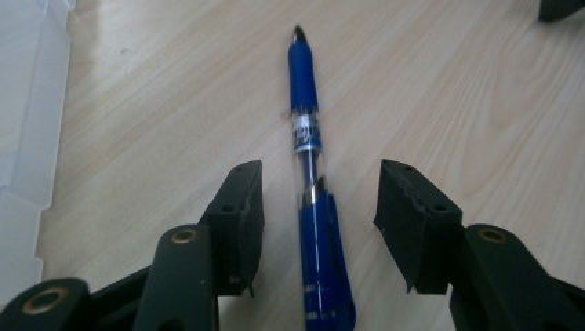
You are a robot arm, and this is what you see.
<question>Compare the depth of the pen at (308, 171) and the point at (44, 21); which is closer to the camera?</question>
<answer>The pen at (308, 171), I think.</answer>
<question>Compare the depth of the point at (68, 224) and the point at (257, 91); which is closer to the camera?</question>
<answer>The point at (68, 224), I think.</answer>
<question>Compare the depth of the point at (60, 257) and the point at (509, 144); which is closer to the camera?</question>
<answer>The point at (60, 257), I think.</answer>
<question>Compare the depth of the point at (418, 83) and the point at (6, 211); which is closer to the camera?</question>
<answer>The point at (6, 211), I think.</answer>
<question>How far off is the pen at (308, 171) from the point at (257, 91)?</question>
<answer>Somewhere around 0.049 meters.</answer>
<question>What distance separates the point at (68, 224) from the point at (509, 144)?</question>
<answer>approx 0.188 meters</answer>
